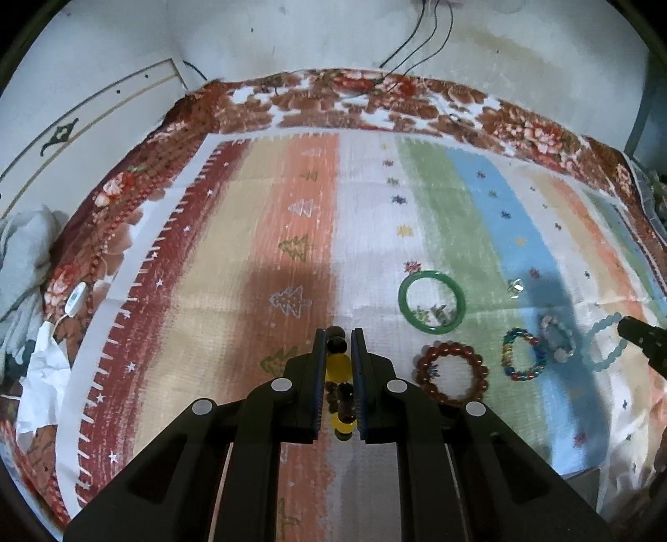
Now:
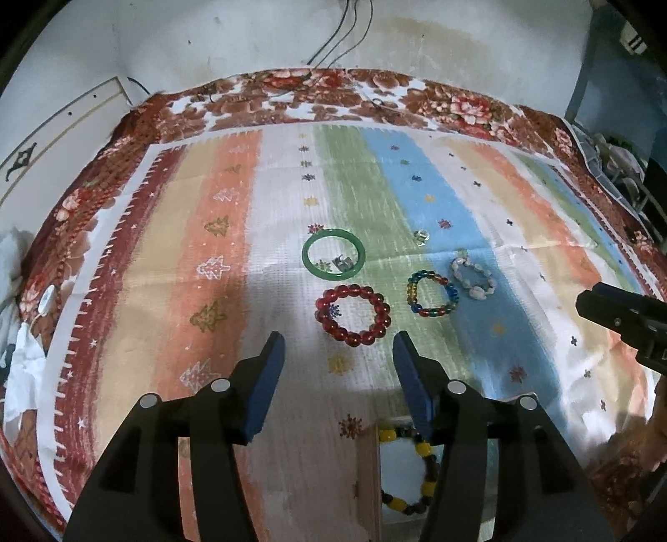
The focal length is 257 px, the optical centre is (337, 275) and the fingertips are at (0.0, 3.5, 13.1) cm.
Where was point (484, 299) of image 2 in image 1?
[565, 362]
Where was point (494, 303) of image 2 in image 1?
[571, 367]
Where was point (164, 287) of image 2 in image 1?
[225, 317]
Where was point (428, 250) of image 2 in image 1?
[521, 304]
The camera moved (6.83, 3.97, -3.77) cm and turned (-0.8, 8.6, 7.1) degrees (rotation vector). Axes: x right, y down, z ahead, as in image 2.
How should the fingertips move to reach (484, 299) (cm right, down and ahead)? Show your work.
Match in image 1: (565, 362)
Lens distortion: too large to triangulate
Estimated depth ≈ 28.2 cm
Right of the camera ≈ 18.3 cm
Down from the camera ≈ 3.0 cm
Offset = (right, down, depth) - fingertips = (18.3, 3.0, 28.2) - (0.0, 3.5, 13.1) = (18.3, -0.5, 15.1) cm
Between the fingers? no
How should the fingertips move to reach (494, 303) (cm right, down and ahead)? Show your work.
Match in image 1: (571, 367)
Lens distortion: too large to triangulate
Estimated depth ≈ 27.8 cm
Right of the camera ≈ 19.6 cm
Down from the camera ≈ 3.6 cm
Offset = (right, down, depth) - fingertips = (19.6, 3.6, 27.8) - (0.0, 3.5, 13.1) = (19.6, 0.1, 14.7) cm
Between the fingers? no
